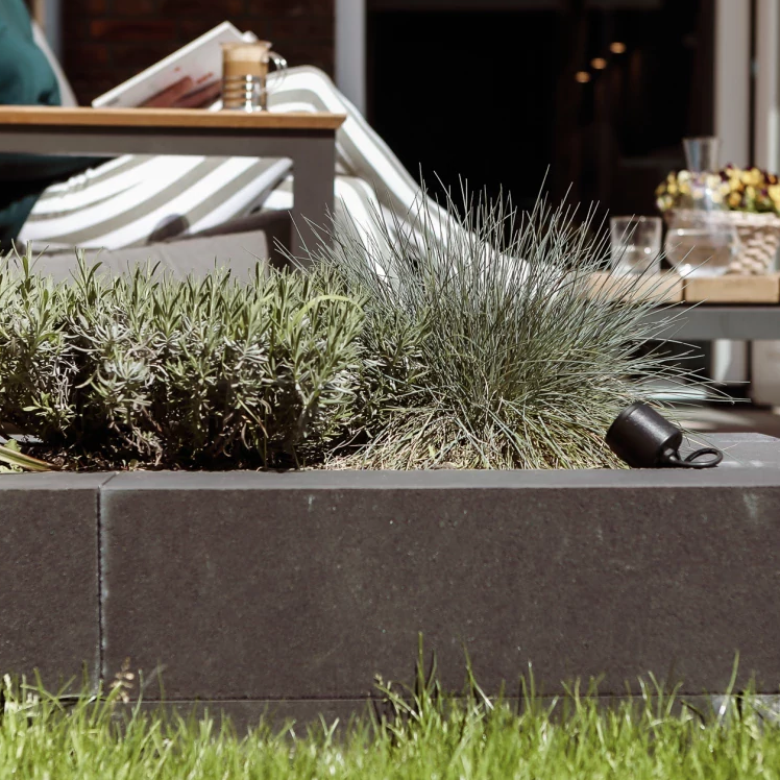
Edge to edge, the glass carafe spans 0.1 m.
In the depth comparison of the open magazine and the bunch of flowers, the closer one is the open magazine.
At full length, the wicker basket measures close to 0.2 m.
